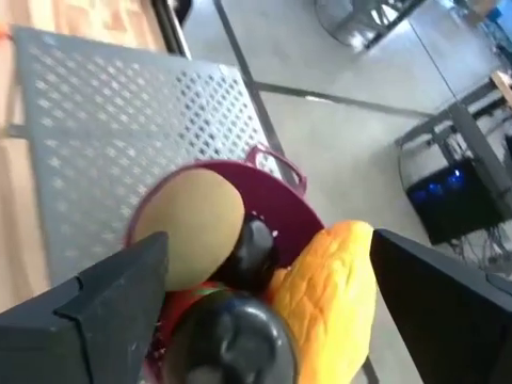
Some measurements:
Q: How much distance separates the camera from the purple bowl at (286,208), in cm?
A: 24.8 cm
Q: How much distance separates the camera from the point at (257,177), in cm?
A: 23.7 cm
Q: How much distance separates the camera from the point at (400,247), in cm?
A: 9.3 cm
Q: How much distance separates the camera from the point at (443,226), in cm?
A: 238.1 cm
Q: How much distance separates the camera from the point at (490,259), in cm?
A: 253.8 cm
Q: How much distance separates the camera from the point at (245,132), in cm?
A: 35.3 cm
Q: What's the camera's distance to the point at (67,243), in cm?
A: 21.1 cm
